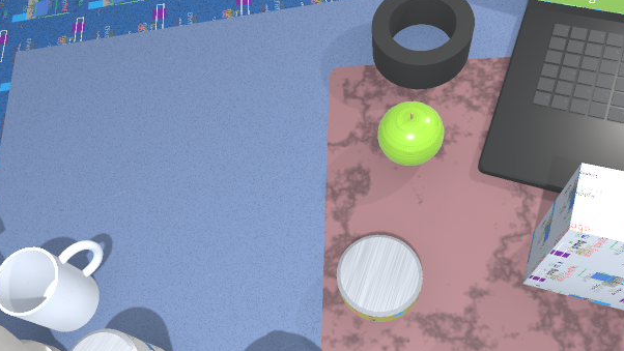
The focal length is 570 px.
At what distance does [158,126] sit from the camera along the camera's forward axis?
72.4 centimetres

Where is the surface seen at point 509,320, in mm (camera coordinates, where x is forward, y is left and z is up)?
(574, -194, -144)

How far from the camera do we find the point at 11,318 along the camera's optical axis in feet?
2.086

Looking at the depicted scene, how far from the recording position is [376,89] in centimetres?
70.6

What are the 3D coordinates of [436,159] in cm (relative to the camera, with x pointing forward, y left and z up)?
(65.7, -13.9, 1.7)

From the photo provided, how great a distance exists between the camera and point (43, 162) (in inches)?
28.46

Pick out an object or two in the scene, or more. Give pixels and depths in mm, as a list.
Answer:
- mug [36,281]: 621 mm

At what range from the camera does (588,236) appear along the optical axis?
17.46 inches

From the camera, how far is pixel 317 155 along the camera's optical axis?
678 millimetres

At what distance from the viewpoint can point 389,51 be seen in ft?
2.195

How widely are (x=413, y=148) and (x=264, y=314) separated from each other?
0.771ft

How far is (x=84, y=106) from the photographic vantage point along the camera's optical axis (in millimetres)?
753
